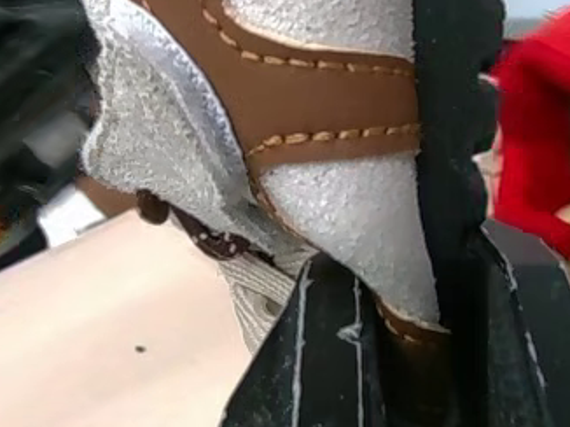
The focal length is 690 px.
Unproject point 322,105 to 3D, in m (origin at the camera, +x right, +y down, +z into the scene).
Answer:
(0.004, -0.011, 0.071)

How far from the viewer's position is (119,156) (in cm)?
8.5

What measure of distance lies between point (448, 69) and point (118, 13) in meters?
0.04

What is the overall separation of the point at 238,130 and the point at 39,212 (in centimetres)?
9.9

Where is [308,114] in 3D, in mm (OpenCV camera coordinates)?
(2, -10, 71)

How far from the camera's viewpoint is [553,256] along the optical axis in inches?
2.85

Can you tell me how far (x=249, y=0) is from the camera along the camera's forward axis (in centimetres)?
6.8

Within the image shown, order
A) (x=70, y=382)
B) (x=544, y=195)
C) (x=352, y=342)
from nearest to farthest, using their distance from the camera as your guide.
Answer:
(x=352, y=342)
(x=544, y=195)
(x=70, y=382)

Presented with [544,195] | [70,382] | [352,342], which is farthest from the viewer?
[70,382]

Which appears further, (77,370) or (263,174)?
(77,370)

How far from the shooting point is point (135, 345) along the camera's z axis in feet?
1.53

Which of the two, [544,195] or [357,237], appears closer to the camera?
[357,237]

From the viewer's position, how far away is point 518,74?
0.16 m

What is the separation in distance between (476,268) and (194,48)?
39 millimetres

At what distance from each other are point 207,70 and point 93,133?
22 millimetres

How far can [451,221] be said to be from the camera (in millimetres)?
77

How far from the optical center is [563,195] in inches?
6.79

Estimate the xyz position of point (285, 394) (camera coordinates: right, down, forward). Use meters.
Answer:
(0.000, 0.017, 0.065)

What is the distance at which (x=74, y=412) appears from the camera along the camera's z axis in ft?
1.39

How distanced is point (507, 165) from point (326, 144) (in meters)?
0.12

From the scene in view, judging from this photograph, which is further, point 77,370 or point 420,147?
point 77,370

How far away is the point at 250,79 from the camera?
7.0 cm
